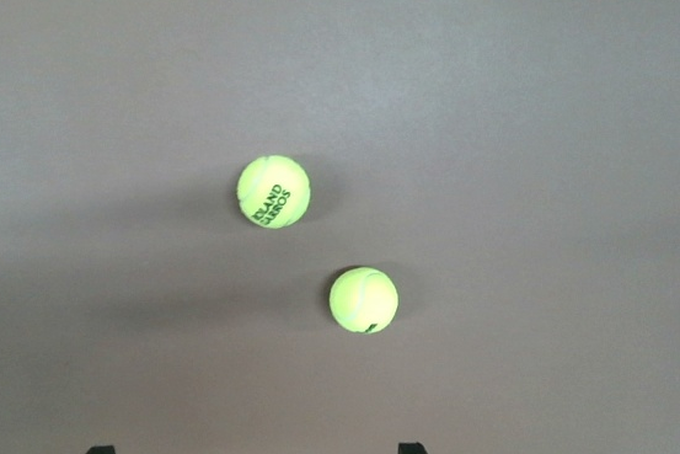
Operator: the plain ball at [363, 298], width
(Unit: inches)
Robot: about 2.7 in
Operator: please estimate depth for the lettered ball at [273, 191]
(Unit: inches)
Robot: about 16.9 in
